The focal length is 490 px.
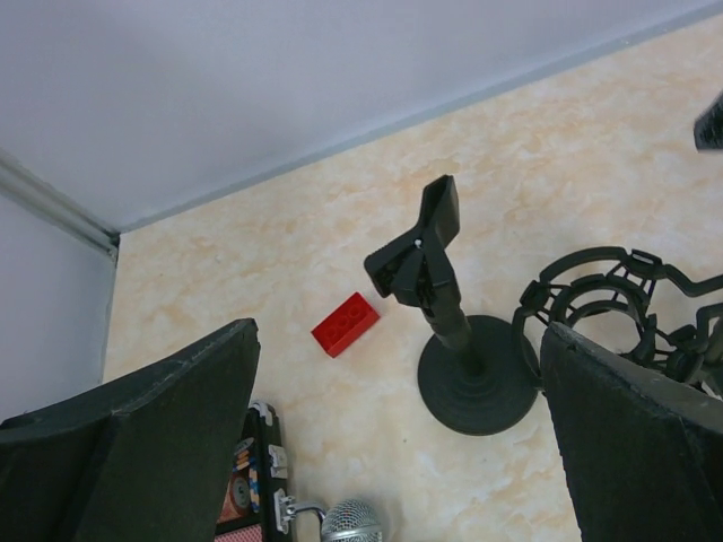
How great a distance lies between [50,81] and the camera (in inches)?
21.25

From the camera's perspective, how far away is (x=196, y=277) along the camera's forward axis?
2.057 feet

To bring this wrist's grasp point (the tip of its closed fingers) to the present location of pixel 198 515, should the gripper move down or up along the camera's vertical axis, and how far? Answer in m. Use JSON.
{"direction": "down", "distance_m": 0.034}

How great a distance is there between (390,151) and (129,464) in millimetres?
562

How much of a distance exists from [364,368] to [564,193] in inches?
10.82

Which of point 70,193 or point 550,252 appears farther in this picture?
point 70,193

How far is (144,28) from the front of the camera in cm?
50.6

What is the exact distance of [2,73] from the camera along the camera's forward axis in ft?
1.727

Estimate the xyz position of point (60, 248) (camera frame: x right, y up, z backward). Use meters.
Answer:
(-0.401, 0.029, -0.675)

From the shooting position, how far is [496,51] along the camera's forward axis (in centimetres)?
58.4

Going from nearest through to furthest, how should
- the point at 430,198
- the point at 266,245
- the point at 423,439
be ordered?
the point at 430,198, the point at 423,439, the point at 266,245

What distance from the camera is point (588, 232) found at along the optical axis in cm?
46.9

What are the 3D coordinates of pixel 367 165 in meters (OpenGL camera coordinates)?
(0.009, 0.132, -0.613)

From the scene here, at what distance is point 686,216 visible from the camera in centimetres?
44.0

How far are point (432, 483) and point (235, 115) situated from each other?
0.475 meters

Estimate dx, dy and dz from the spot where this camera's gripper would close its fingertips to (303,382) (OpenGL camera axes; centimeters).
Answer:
(-6.9, -9.4, -35.6)

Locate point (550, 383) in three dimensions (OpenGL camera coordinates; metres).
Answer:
(0.053, -0.032, -0.134)

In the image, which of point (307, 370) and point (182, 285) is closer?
point (307, 370)

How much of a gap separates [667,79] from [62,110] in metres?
0.680

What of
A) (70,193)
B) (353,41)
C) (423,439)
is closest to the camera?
(423,439)

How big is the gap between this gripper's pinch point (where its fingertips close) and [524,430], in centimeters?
31.2

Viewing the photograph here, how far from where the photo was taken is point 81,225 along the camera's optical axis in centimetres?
70.1

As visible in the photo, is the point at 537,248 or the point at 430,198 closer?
the point at 430,198

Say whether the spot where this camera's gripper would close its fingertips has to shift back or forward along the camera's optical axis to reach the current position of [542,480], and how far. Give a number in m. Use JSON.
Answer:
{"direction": "forward", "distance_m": 0.237}

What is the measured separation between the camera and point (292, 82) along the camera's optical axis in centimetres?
58.4

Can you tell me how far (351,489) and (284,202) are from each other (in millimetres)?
355

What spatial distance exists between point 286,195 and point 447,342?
1.204 ft
